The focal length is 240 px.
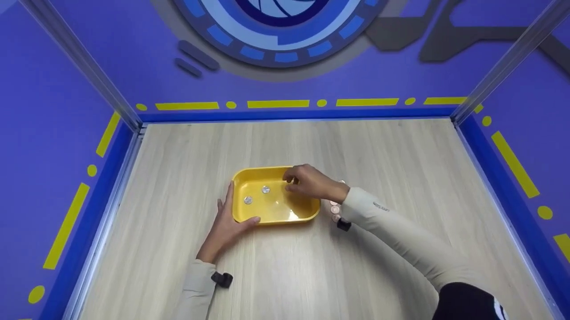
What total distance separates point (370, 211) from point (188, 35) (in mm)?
624

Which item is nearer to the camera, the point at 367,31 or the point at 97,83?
the point at 367,31

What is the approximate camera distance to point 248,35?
0.62 m

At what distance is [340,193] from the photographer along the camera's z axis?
535 mm

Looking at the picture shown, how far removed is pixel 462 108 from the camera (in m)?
0.86

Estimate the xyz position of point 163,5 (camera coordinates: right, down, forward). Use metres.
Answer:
(-0.280, -0.356, 0.557)

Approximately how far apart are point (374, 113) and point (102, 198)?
96.3cm

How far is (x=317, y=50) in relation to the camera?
0.67 meters

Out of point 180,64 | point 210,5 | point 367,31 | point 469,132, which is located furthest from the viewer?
point 469,132

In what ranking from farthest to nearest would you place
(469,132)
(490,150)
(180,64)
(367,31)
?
1. (469,132)
2. (490,150)
3. (180,64)
4. (367,31)

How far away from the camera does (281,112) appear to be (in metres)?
0.86

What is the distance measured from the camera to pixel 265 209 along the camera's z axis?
67.7 centimetres

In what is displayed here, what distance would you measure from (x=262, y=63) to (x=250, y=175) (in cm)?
33.8

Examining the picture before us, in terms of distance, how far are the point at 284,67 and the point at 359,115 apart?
0.34m

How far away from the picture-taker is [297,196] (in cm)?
69.7

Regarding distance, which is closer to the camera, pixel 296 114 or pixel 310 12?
pixel 310 12

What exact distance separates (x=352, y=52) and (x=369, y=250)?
554mm

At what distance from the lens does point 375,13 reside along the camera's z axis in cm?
58.3

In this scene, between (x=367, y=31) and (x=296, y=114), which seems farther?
(x=296, y=114)

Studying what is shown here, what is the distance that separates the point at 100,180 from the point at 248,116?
0.51 meters

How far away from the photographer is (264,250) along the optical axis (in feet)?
2.07

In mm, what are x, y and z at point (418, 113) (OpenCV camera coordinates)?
(519, -162, 896)

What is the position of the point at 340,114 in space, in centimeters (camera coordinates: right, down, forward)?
(21.6, -15.3, 87.4)
